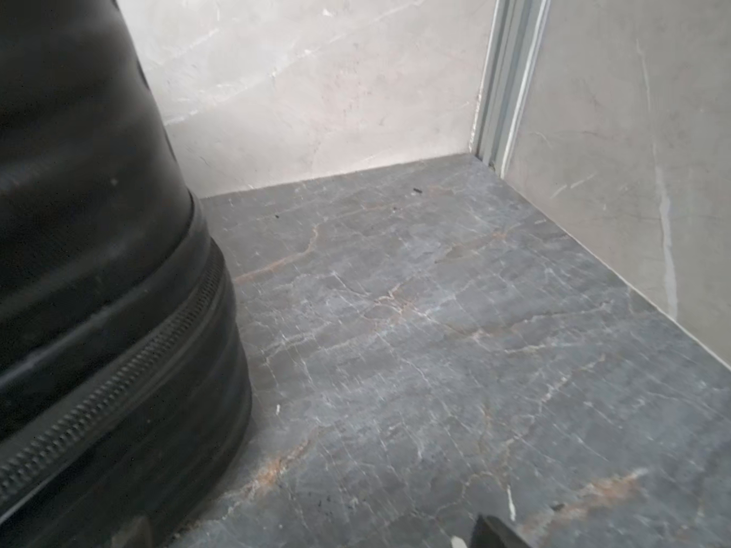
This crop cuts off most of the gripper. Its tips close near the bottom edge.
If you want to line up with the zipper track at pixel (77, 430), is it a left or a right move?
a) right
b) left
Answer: b
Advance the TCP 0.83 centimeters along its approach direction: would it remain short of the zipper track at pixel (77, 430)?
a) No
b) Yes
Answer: b
